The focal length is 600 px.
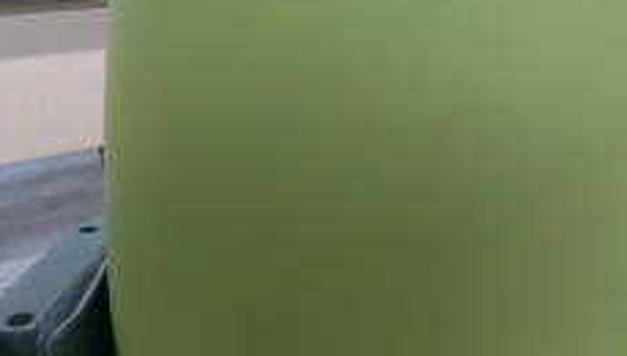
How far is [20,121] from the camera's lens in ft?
4.197

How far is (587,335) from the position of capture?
62 mm

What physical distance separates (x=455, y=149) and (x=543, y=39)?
12mm

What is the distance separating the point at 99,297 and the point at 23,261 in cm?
163.1

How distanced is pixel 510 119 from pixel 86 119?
55.63 inches

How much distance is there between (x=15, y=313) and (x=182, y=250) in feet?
0.080

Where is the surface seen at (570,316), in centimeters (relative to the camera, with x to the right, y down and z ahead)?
(2.6, 1.4, 6.0)

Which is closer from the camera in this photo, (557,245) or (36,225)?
(557,245)

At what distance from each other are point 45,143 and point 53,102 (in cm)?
9.9

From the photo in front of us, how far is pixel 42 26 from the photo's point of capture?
1220 mm

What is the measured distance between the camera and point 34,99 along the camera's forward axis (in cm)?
127.6

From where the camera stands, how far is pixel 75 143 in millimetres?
1367

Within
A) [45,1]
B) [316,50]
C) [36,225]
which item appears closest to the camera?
[316,50]

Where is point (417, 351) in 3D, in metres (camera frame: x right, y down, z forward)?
(0.010, 0.017, 0.058)

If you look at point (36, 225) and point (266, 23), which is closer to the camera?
point (266, 23)

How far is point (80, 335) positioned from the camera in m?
0.072

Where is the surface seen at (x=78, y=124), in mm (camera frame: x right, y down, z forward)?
(-535, -121, 1351)

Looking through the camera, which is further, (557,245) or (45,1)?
(45,1)

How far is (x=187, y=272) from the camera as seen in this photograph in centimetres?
6.1

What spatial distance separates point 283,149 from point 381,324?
2.0 centimetres

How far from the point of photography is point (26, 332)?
2.55 inches

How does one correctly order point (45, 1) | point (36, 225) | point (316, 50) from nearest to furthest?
point (316, 50), point (45, 1), point (36, 225)

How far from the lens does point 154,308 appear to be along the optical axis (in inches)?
2.57
